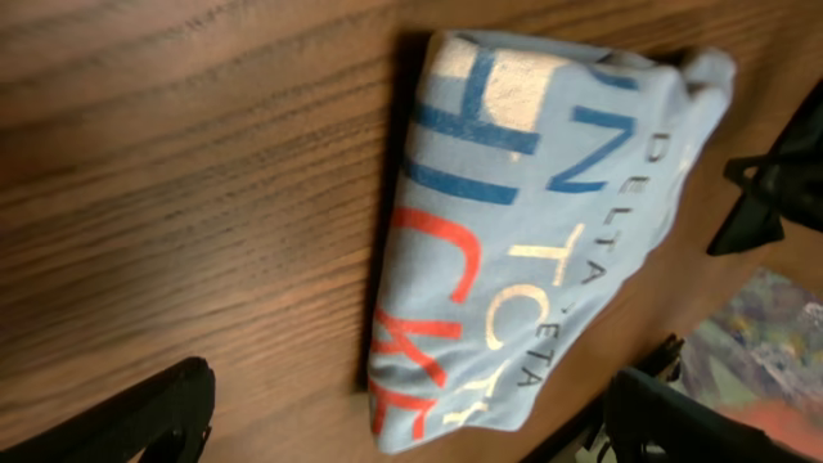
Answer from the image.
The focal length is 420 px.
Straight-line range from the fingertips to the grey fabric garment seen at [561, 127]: 10.9 centimeters.
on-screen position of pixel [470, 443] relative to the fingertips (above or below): Below.
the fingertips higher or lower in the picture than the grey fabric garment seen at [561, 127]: Lower.
